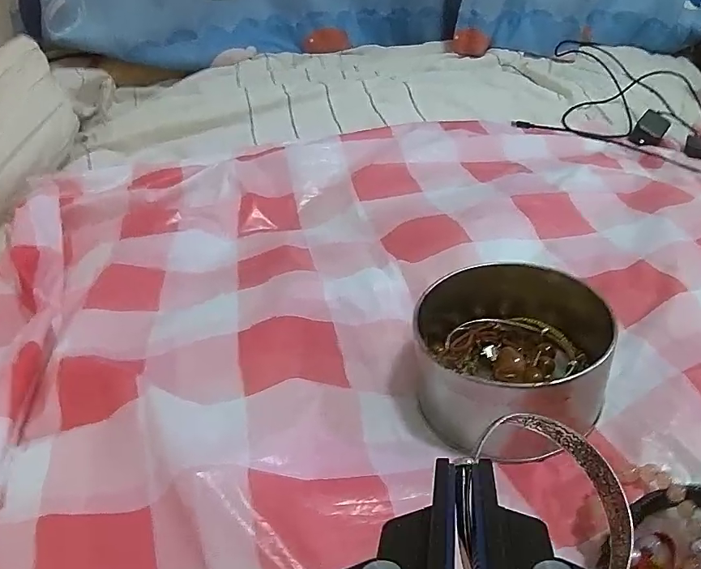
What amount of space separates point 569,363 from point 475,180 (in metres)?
0.26

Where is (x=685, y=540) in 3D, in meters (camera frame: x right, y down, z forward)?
(0.129, 0.100, 0.145)

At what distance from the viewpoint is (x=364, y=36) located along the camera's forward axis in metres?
0.94

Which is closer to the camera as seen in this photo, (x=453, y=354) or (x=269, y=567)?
(x=269, y=567)

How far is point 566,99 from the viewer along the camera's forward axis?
0.68 m

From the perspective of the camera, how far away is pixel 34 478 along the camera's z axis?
18.9cm

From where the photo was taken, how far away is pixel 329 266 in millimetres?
352

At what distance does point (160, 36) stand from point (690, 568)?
0.97m

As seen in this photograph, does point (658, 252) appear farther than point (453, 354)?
Yes

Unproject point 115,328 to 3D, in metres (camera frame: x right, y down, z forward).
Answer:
(-0.152, 0.023, 0.294)

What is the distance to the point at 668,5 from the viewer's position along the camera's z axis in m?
0.81

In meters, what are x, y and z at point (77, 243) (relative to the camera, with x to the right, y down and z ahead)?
(-0.252, -0.044, 0.408)

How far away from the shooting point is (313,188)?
46.7cm

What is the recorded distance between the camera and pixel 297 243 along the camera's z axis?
1.302 feet

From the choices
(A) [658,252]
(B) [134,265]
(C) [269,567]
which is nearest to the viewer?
(C) [269,567]

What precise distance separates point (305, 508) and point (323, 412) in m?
0.05

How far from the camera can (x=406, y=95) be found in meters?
0.67

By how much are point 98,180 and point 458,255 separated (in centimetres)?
37.7

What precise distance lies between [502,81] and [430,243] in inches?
19.91

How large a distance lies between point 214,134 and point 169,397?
0.50 meters

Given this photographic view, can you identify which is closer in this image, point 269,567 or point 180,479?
point 269,567

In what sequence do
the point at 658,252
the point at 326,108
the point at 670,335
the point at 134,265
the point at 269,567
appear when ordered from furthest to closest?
the point at 326,108 → the point at 134,265 → the point at 658,252 → the point at 670,335 → the point at 269,567

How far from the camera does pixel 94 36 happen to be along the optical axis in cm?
72.9
